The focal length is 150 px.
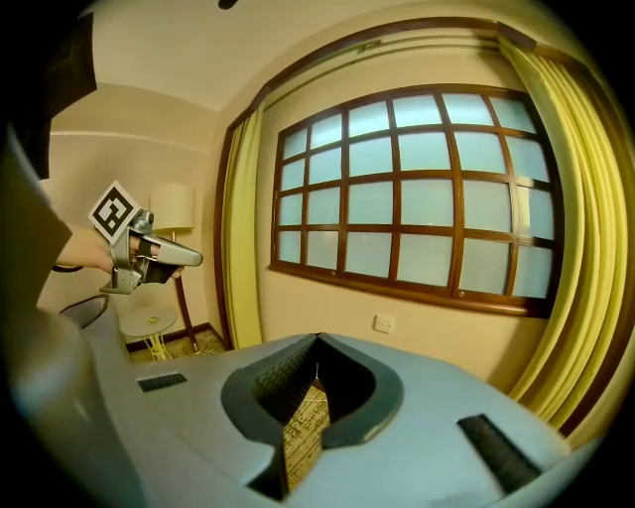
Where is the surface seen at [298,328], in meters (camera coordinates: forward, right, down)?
(1.031, -0.149, 0.547)

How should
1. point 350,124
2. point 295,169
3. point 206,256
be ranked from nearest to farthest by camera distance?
point 350,124 < point 295,169 < point 206,256

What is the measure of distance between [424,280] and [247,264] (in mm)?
1139

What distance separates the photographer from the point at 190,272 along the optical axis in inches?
55.57

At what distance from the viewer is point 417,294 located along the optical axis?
590 mm

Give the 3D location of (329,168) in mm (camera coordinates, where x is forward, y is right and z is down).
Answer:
(832, 70, -526)

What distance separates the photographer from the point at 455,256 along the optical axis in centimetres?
50.4

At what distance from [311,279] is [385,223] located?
0.541 metres

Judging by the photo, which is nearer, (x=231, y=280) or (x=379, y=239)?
(x=379, y=239)

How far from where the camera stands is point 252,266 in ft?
3.693

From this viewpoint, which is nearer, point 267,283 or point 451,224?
point 451,224

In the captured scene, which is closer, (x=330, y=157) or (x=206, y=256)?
(x=330, y=157)

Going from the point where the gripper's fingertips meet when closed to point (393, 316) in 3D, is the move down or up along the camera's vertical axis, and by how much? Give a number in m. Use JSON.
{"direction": "down", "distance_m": 0.247}

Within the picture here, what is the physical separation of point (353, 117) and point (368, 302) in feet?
3.531

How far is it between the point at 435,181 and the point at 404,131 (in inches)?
12.13

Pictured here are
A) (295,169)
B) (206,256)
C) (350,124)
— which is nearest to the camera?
(350,124)

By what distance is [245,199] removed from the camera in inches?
39.71

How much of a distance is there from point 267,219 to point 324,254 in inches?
23.49

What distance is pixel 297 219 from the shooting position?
1.002 metres

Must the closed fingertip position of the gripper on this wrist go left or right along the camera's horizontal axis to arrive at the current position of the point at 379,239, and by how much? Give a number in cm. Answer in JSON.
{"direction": "right", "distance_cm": 30.8}

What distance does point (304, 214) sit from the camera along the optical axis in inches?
37.73

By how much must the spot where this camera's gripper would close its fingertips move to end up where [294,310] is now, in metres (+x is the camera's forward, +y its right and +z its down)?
(0.934, -0.168, 0.349)

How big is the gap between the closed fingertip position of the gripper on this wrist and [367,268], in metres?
0.693

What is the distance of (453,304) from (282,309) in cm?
108.7

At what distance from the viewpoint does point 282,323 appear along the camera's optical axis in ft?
3.717

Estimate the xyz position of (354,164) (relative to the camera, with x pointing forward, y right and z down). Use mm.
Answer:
(742, 201, -502)

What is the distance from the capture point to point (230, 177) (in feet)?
3.259
